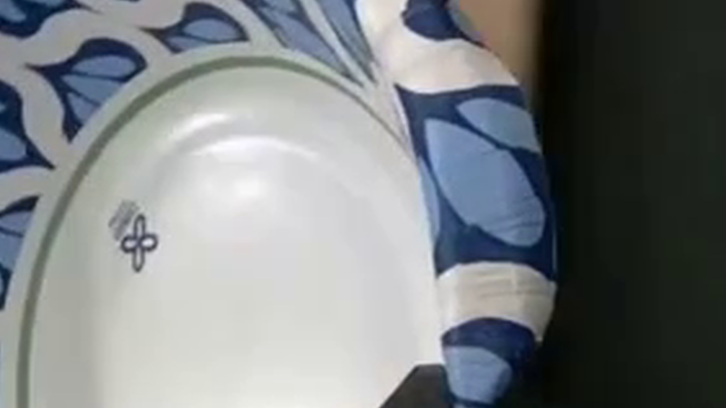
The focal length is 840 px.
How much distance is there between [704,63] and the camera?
14.03 inches

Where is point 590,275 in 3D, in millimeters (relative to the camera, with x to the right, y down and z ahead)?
(94, 30, 344)

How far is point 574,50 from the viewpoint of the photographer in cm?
38.9

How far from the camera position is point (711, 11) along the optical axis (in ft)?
1.194

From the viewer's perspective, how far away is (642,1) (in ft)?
1.253

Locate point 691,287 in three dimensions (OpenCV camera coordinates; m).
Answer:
(0.128, 0.033, 0.322)

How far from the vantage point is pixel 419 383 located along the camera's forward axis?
0.323ft

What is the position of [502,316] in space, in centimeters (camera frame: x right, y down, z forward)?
(1.6, 1.3, 9.3)

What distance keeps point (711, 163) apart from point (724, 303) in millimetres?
59

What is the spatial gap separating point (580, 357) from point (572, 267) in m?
0.039

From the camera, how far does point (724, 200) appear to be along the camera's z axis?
12.98 inches

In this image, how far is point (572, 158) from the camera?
36.8 centimetres

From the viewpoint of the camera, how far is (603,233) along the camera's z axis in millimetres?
348

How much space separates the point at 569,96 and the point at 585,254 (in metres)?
0.077

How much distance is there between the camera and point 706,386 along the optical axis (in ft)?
1.003
